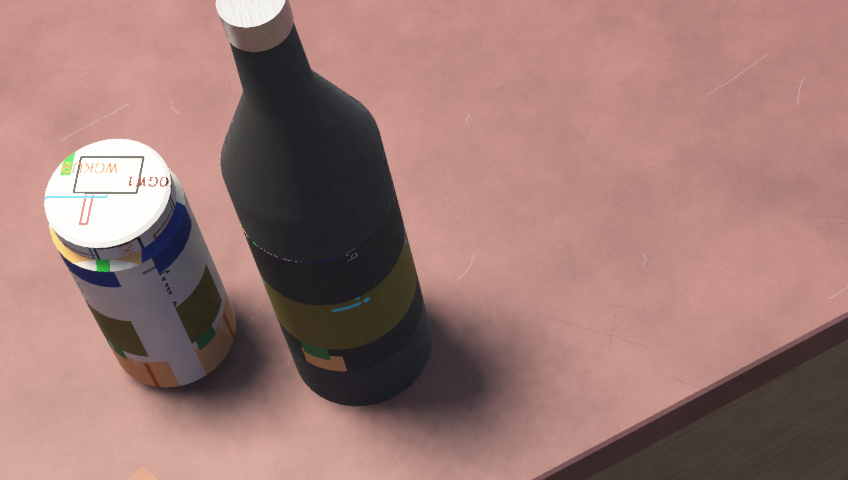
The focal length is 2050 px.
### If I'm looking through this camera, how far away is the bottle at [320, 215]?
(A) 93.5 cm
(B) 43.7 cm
A

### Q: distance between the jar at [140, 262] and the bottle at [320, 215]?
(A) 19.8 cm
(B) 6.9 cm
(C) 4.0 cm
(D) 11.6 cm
D

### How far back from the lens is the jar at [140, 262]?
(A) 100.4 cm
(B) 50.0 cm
A

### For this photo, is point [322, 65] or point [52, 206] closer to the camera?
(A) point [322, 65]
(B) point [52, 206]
B

